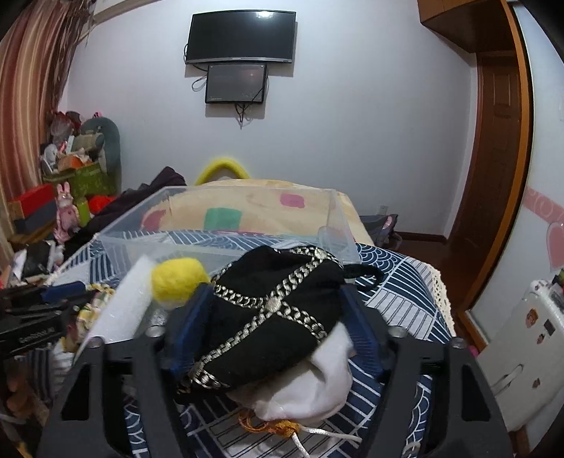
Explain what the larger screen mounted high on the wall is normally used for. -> It is normally used for displaying video or other visual content.
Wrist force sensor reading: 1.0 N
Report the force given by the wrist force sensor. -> 1.0 N
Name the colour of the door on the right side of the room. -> Brown
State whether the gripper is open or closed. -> Open
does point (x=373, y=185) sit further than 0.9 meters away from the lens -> yes
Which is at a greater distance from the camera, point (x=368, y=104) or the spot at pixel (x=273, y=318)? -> point (x=368, y=104)
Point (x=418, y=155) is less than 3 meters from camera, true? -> yes
